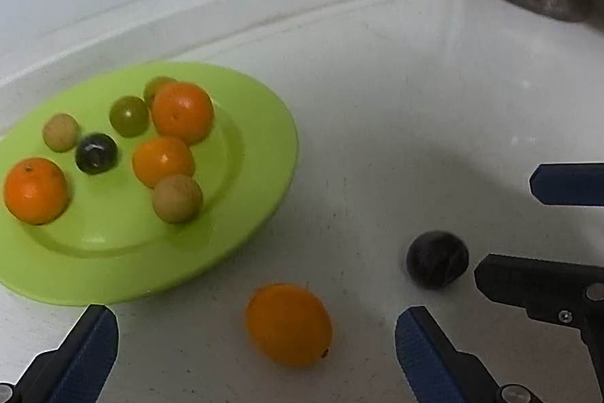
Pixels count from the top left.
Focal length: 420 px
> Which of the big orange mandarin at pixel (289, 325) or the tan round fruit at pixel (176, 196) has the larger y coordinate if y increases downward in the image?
The big orange mandarin.
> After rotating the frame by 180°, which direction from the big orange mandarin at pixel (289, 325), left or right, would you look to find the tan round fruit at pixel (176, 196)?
Right.
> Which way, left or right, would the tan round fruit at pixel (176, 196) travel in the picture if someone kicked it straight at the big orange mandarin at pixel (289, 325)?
Right.
